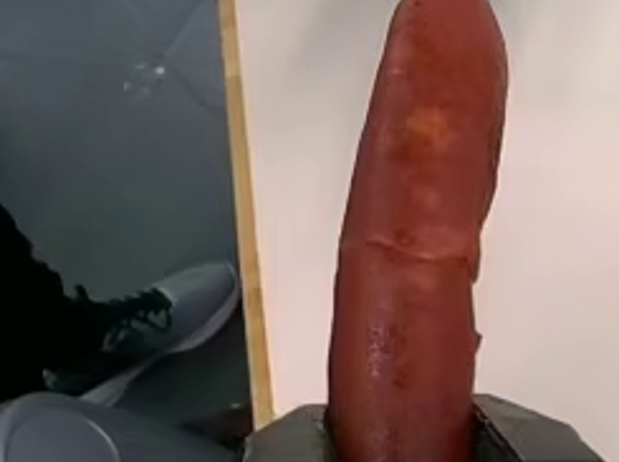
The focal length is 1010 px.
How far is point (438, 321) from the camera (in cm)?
9.1
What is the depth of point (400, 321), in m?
0.090
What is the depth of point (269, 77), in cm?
37.1
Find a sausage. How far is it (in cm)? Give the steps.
Pixel: (402, 354)
Edges: (330, 415), (472, 418)
Apparent span = √((472 - 330)² + (418 - 415)²) = 142 px
Actual span ≈ 1.2 cm
Distance = focal length × actual span / apparent span = 1010 × 1.2 / 142 = 8.5 cm
